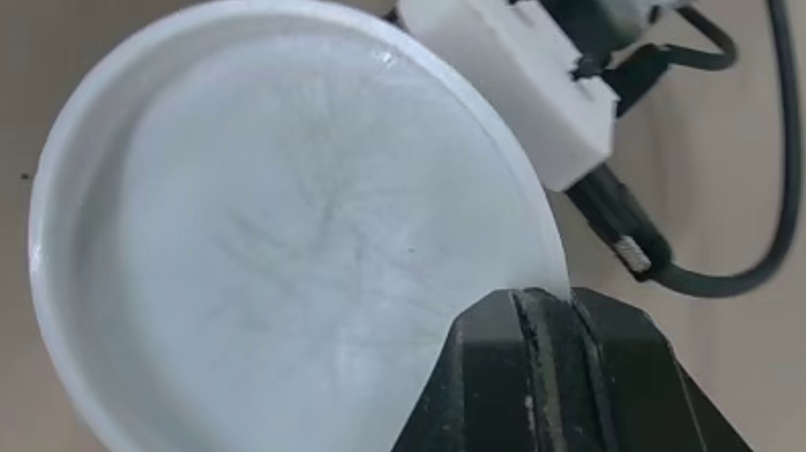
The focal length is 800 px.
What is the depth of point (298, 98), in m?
0.11
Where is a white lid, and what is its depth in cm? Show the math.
Position in the image: (279, 196)
Endpoints: (108, 444), (434, 58)
Size in pixels = √((434 − 108)² + (444 − 58)²) = 505 px
Real size ≈ 6.4 cm
Depth = focal length × real size / size in pixels = 800 × 6.4 / 505 = 10.1 cm
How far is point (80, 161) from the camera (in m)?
0.10
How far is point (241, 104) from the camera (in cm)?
10.5
